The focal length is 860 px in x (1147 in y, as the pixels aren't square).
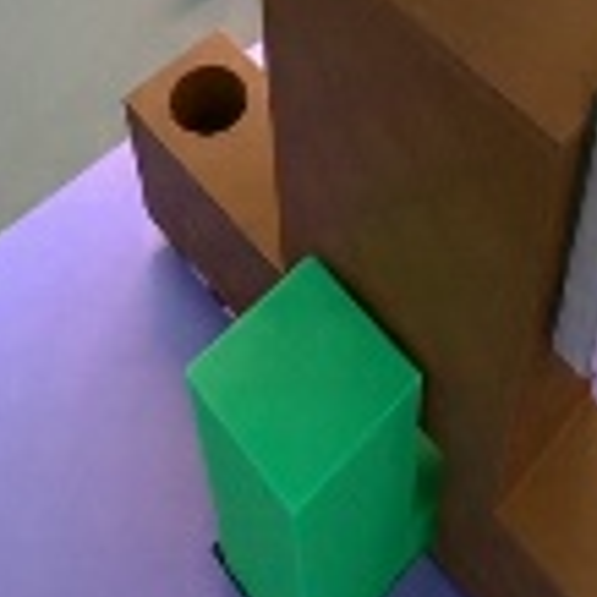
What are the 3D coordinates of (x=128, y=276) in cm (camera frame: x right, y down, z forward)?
(-4.5, -0.4, 23.8)

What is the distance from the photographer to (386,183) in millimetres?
144

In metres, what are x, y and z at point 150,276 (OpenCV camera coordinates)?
(-0.039, -0.004, 0.237)

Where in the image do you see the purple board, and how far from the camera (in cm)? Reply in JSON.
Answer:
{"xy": [13, 572], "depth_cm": 19.8}

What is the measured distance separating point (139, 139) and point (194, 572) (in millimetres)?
85

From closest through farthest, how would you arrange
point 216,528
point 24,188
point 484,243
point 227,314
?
1. point 484,243
2. point 216,528
3. point 227,314
4. point 24,188

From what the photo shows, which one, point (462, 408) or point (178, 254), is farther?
point (178, 254)

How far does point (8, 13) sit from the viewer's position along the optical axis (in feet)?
1.266

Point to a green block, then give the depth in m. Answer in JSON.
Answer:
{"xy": [309, 429], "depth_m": 0.147}

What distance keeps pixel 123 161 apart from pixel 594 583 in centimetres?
16.4

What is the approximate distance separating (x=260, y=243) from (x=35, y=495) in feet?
0.227

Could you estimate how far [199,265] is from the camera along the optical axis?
229 mm

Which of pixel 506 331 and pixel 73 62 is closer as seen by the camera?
pixel 506 331

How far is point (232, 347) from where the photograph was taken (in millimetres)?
157

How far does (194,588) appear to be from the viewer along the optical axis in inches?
7.59

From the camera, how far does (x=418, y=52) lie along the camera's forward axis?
0.123 metres

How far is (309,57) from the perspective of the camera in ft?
0.480

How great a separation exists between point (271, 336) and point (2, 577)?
8.4 cm

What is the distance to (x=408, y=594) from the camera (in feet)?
0.620
